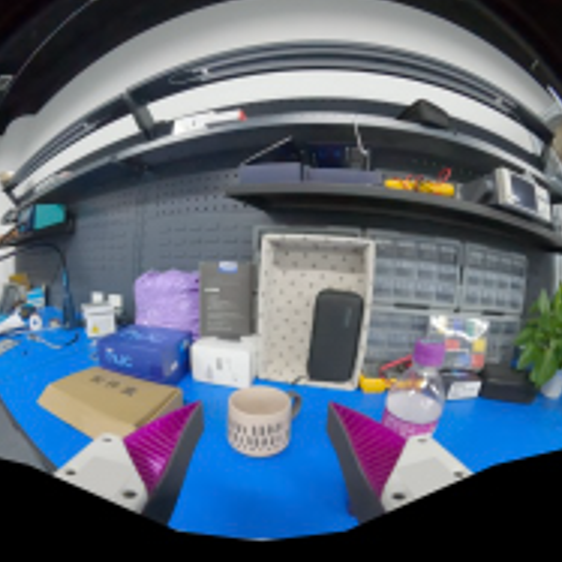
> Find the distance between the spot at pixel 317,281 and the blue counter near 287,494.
0.478 m
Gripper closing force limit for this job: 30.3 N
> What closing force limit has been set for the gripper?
30.3 N
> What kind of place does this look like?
It looks like a workbench with a dark pegboard and shelves behind it.
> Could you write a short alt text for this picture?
A gripper with two magenta-lined fingers reaches toward a patterned mug on a cluttered workbench.
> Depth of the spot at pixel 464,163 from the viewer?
0.628 m
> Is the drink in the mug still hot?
I can't tell from a photo whether the mug holds a drink or how warm it is.
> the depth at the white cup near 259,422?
0.319 m
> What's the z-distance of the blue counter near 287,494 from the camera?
0.258 m
